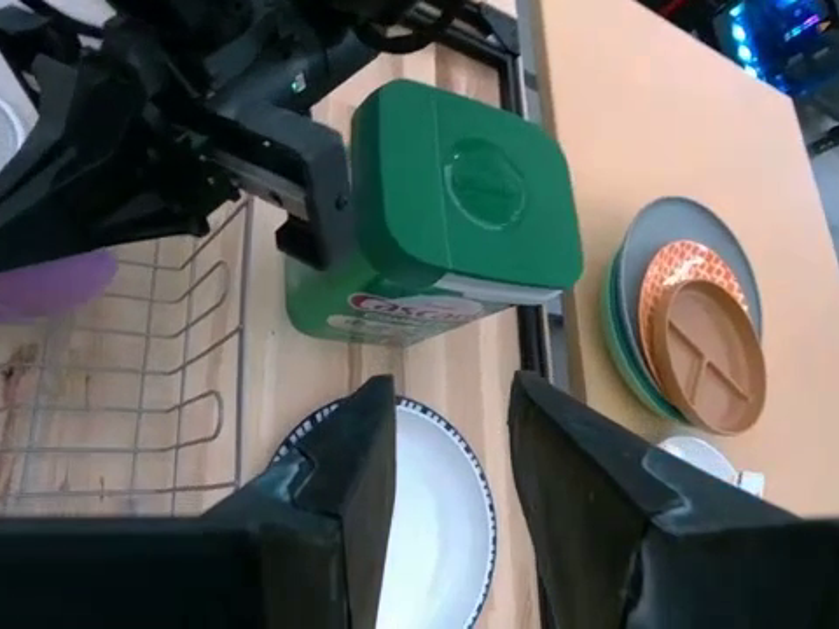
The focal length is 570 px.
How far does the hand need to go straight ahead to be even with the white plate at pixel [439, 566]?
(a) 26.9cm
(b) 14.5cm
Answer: a
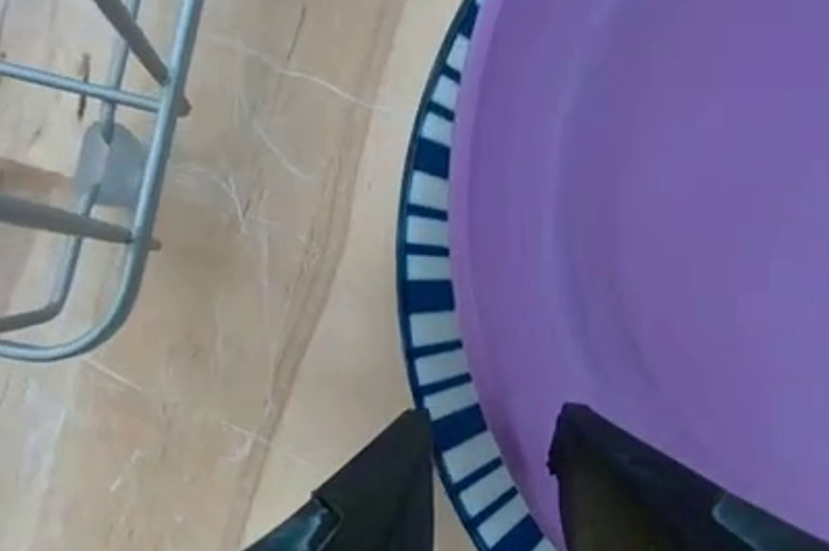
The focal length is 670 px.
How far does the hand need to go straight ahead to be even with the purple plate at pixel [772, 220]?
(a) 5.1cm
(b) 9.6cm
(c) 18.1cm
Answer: a
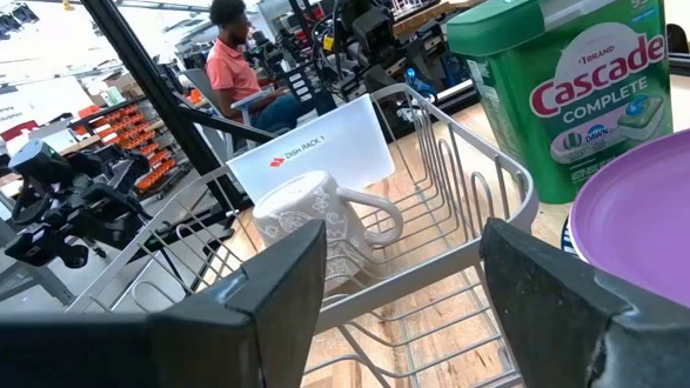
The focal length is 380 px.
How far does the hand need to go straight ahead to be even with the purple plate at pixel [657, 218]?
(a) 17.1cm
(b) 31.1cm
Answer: a
